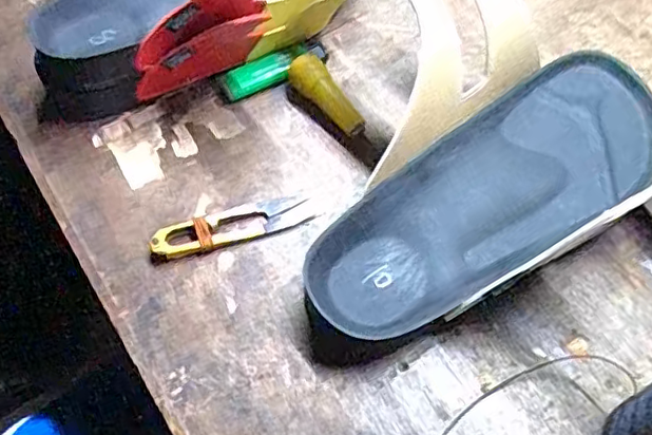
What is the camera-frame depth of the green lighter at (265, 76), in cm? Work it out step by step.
Edges: (219, 91), (324, 49)
Actual size parallel to the image plane ≈ 8.2 cm
Size in pixels = √((324 − 219)² + (91 − 49)²) = 113 px
Focal length ≈ 620 px
Depth = focal length × actual size / size in pixels = 620 × 8.2 / 113 = 45.0 cm
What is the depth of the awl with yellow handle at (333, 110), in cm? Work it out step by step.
Edges: (293, 59), (370, 167)
Actual size parallel to the image plane ≈ 9.0 cm
Size in pixels = √((370 − 293)² + (167 − 59)²) = 133 px
Depth = focal length × actual size / size in pixels = 620 × 9.0 / 133 = 42.0 cm
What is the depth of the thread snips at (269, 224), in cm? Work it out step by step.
Edges: (148, 248), (322, 202)
Actual size parallel to the image plane ≈ 11.2 cm
Size in pixels = √((322 − 148)² + (248 − 202)²) = 180 px
Depth = focal length × actual size / size in pixels = 620 × 11.2 / 180 = 38.6 cm
